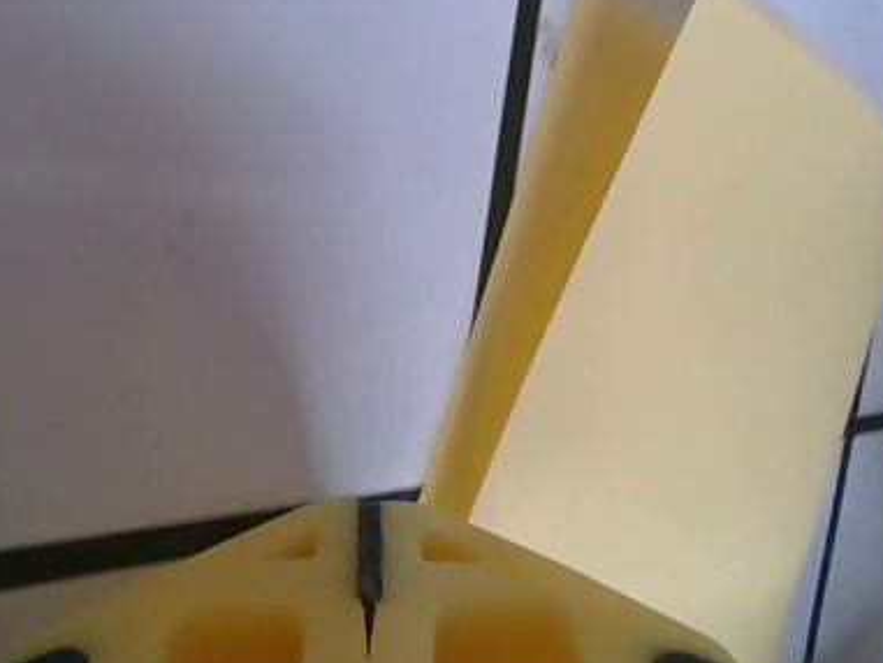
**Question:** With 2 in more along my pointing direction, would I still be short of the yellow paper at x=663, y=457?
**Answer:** no

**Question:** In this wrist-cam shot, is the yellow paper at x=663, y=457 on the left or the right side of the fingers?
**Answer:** right

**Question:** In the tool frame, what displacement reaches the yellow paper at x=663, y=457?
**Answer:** 1.7 in to the right, 0.8 in down, 1.5 in forward

